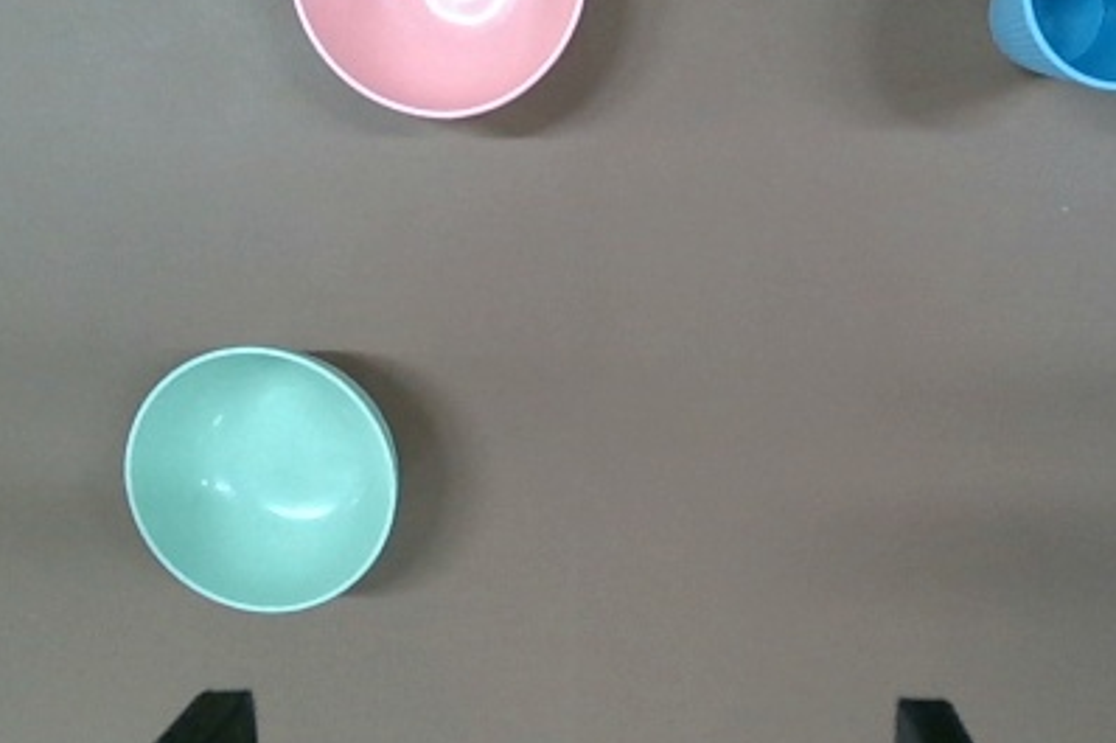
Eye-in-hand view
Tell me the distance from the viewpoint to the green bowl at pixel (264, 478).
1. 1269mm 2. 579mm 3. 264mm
2.
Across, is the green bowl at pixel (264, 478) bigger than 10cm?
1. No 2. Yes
2.
